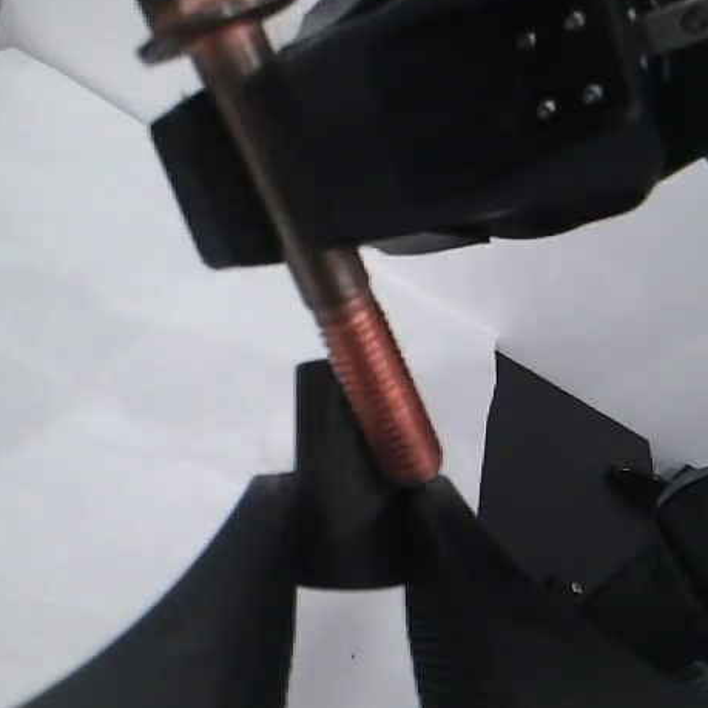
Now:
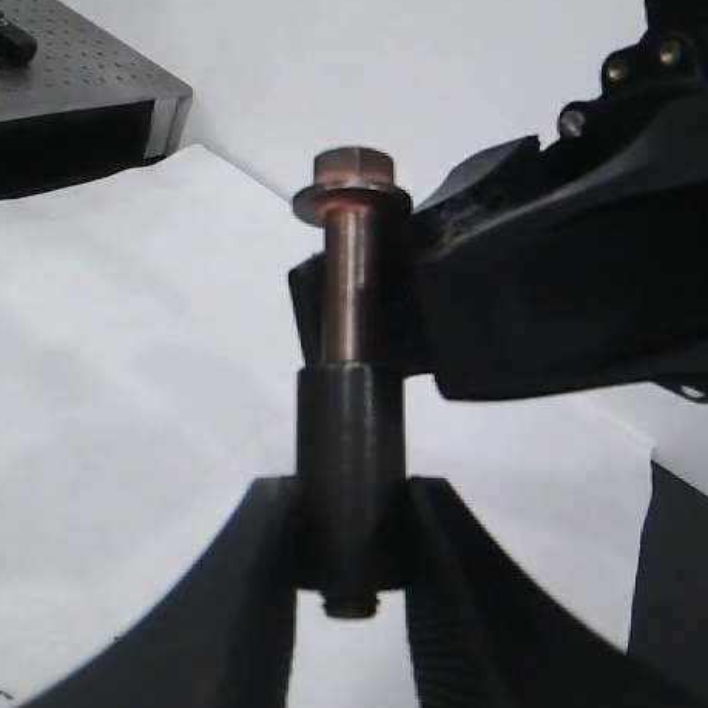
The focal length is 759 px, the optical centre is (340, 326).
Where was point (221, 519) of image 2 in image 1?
[71, 443]
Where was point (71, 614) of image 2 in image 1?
out of view
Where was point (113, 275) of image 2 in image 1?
out of view
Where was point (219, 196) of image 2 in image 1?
[42, 105]
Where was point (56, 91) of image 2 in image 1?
out of view
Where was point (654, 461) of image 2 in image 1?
[498, 352]
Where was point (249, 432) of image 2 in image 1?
[95, 354]
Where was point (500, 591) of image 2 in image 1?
on the gripper
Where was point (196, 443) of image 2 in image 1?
[37, 369]
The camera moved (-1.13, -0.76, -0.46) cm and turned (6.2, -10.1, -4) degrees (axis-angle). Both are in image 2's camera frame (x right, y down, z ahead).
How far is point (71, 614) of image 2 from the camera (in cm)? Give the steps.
In image 1: out of view, so can't triangulate
Depth ~ 39.0 cm
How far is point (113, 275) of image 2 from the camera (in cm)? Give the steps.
In image 1: out of view, so can't triangulate
Depth ~ 62.3 cm
